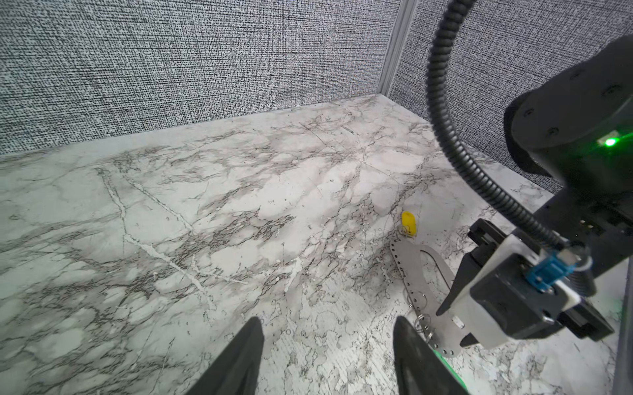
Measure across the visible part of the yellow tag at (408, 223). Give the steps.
Actual size: about 4.2 cm
Edges: (407, 211), (410, 236)
Size in pixels = sqrt((410 - 407)^2 + (236 - 211)^2) = 25 px
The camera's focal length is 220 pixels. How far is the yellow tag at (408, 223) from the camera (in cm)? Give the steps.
Distance from the camera = focal length * actual size / size in pixels = 220 * 4.2 / 25 = 37.0 cm
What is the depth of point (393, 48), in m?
0.75
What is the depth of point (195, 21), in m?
0.42
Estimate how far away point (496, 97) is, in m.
0.60
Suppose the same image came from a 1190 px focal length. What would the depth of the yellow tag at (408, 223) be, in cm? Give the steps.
Distance from the camera = focal length * actual size / size in pixels = 1190 * 4.2 / 25 = 199.9 cm
